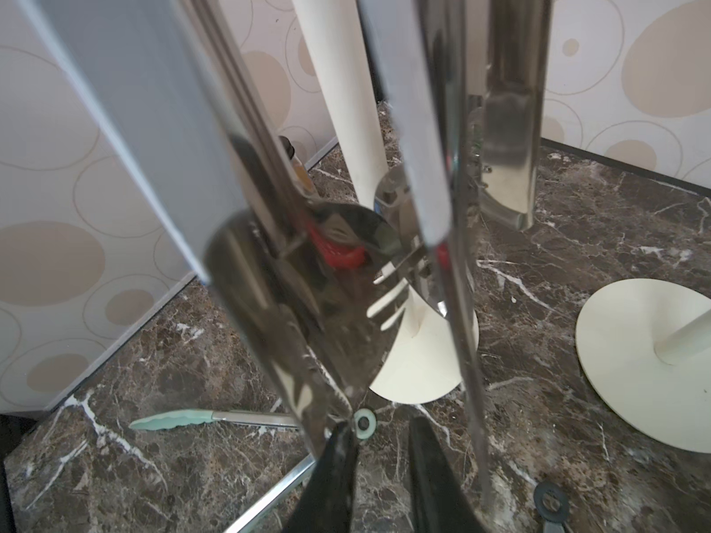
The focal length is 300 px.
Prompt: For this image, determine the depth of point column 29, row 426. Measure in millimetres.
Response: The camera is 440 millimetres from point column 29, row 426.

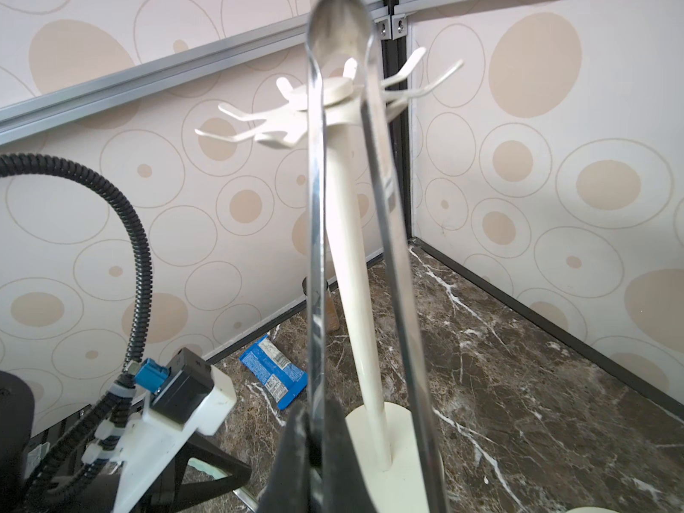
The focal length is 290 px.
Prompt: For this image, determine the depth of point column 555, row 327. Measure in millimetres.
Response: The camera is 492 millimetres from point column 555, row 327.

